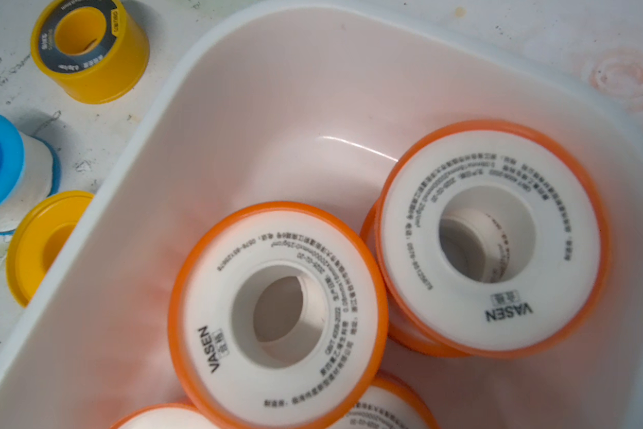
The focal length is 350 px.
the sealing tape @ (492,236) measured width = 71mm
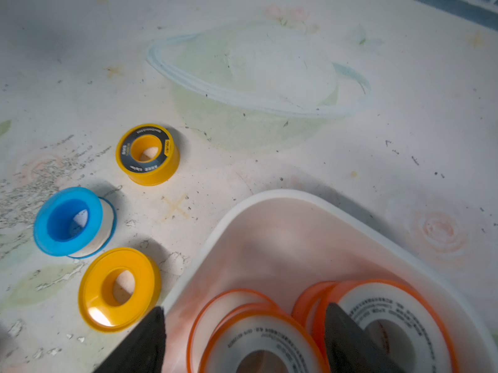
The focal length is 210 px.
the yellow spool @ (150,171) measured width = 52mm
